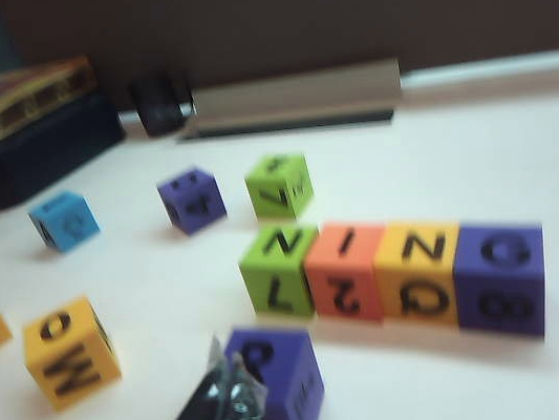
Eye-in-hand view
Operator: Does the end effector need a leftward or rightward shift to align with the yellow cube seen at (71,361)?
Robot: left
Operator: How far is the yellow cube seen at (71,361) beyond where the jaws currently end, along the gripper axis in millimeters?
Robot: approx. 164mm
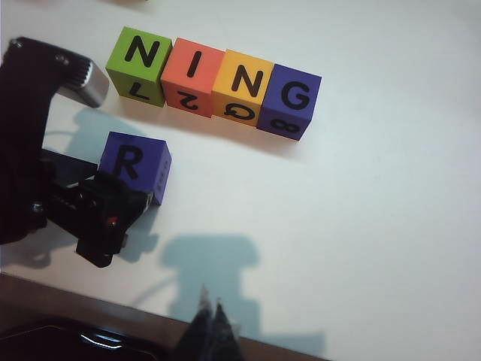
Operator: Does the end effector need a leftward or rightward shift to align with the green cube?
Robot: left
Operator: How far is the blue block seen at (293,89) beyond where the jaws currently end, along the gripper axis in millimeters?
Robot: approx. 278mm
